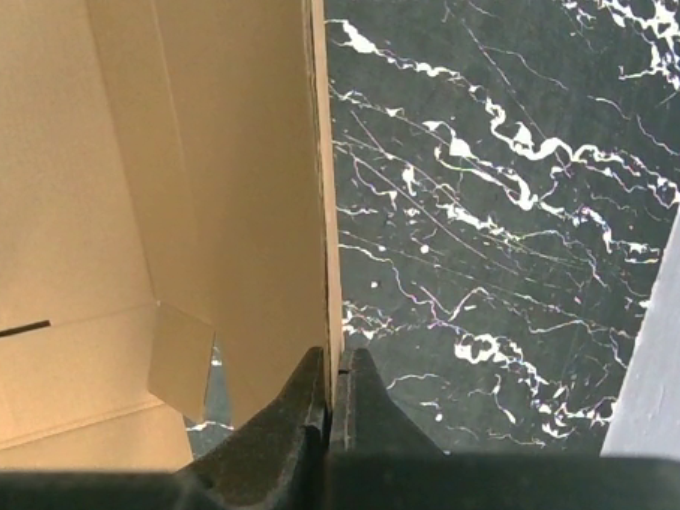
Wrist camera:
**In this wrist-cam shot, is the box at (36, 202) on the left or the right side of the fingers?**
left

**From the camera, how far is the box?**
~33.6 cm

